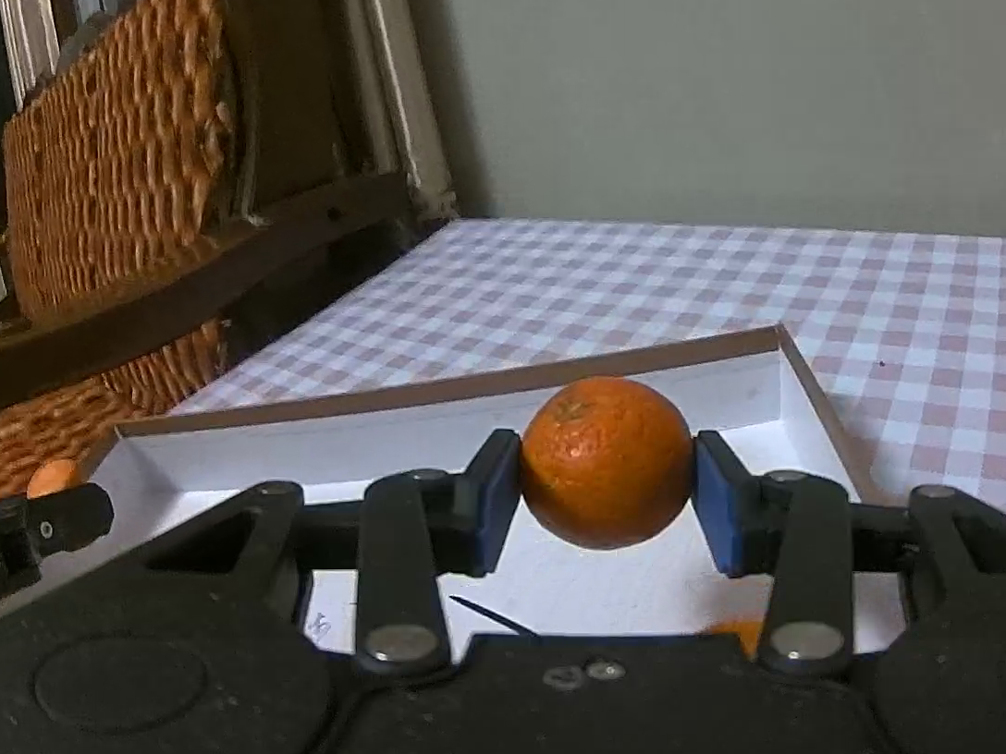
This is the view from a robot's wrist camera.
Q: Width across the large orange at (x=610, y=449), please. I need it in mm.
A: roughly 33 mm
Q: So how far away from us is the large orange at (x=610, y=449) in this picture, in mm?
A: roughly 126 mm
